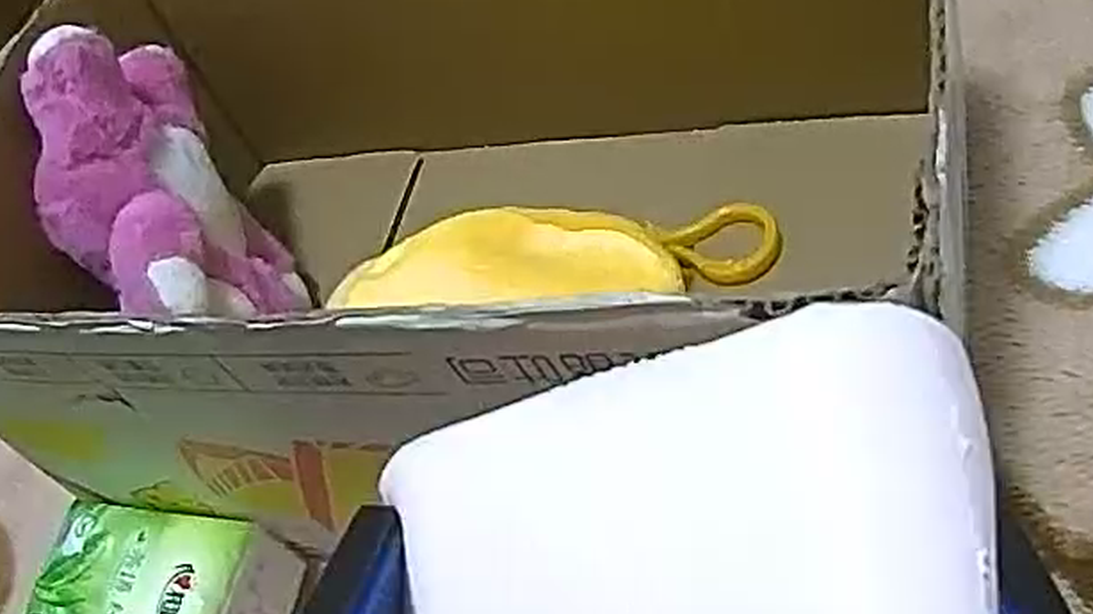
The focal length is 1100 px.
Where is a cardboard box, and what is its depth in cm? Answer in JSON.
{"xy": [666, 11], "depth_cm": 28.7}
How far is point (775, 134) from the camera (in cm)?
31.2
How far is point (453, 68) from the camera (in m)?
0.315
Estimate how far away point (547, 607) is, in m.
0.105
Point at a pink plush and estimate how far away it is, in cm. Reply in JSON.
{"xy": [132, 196], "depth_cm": 25.5}
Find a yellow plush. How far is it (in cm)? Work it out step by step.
Location: (488, 251)
Opposite edges: (368, 259), (780, 248)
Size in the image = √((780 - 368)² + (259 - 248)²) = 412 px
Actual size ≈ 10.4 cm
Distance = focal length · actual size / size in the image = 1100 · 10.4 / 412 = 27.8 cm
